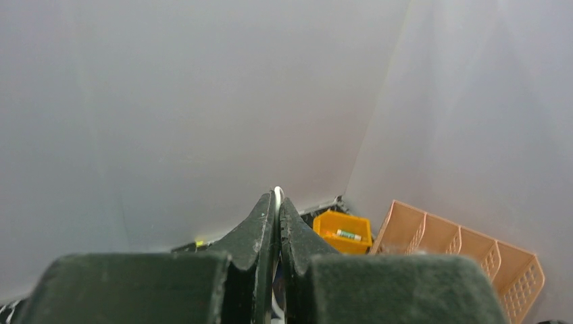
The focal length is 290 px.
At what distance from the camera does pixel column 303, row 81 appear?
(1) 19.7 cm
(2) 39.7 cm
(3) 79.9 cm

3

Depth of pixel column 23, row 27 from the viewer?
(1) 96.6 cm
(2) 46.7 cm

2

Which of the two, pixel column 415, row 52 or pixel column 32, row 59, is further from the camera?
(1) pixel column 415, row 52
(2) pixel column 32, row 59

1

